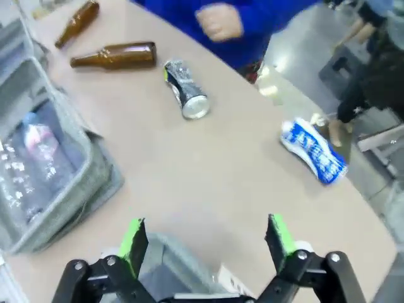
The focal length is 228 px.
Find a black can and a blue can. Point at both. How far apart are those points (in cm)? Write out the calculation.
Black can: at (184, 96), depth ~ 37.4 cm
Blue can: at (315, 152), depth ~ 35.3 cm
Difference across the image ~ 24.0 cm
Depth difference = 37.4 - 35.3 = 2.1 cm
Distance = sqrt(difference across the image**2 + depth difference**2) = sqrt(24.0**2 + 2.1**2) = 24.1 cm
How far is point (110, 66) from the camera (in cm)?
42.3
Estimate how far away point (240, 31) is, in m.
0.45
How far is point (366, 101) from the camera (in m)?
0.97
